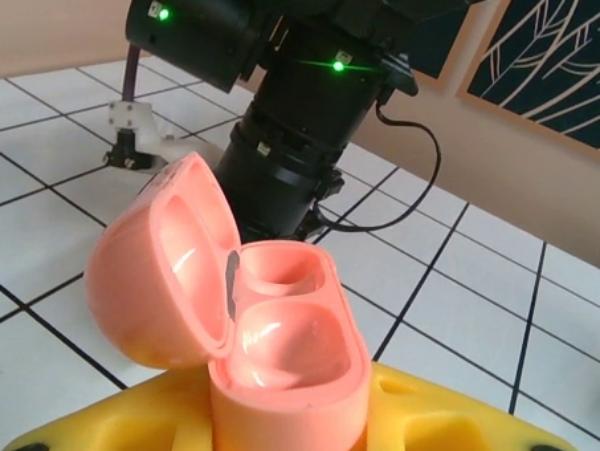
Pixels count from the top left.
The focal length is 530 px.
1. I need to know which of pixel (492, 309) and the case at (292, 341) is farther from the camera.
The more distant is pixel (492, 309).
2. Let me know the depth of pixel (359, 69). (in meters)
I'd say 0.243 meters.
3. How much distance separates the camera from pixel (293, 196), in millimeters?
It's 271 millimeters away.
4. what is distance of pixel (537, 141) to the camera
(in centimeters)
About 67.9 centimeters.
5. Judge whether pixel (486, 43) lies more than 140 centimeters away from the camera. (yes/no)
no
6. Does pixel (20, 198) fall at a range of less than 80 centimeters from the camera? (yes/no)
yes
